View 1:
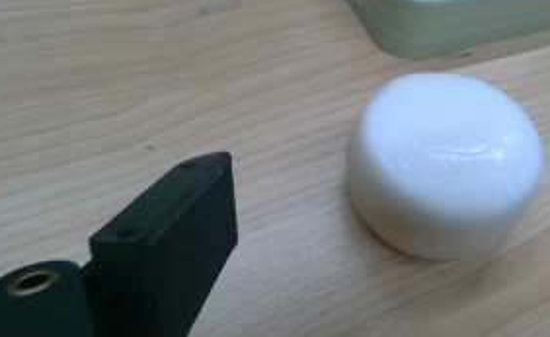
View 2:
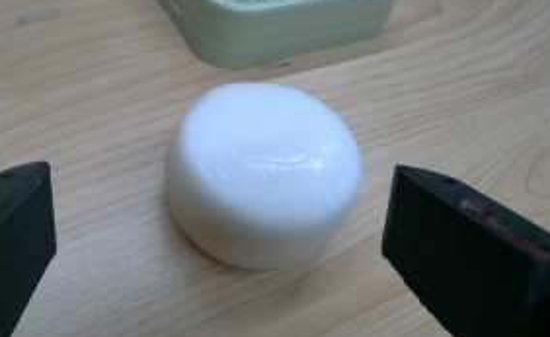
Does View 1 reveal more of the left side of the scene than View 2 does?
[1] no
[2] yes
[2] yes
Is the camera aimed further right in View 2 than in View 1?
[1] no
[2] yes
[2] yes
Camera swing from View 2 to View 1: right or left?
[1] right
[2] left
[2] left
